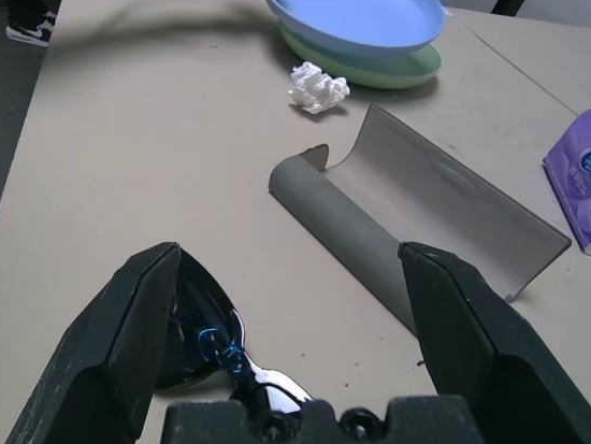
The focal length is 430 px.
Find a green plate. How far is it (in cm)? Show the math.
Location: (403, 71)
Edges: (296, 52), (437, 70)
Size in the image = √((437 − 296)² + (70 − 52)²) = 142 px
Actual size ≈ 15.3 cm
Depth = focal length × actual size ÷ size in the image = 430 × 15.3 ÷ 142 = 46.3 cm
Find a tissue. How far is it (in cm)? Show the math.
Location: (317, 91)
Edges: (293, 79), (339, 101)
Size in the image = √((339 − 293)² + (101 − 79)²) = 51 px
Actual size ≈ 4.6 cm
Depth = focal length × actual size ÷ size in the image = 430 × 4.6 ÷ 51 = 38.8 cm
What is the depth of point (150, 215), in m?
0.25
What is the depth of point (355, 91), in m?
0.42
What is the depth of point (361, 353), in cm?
21.4
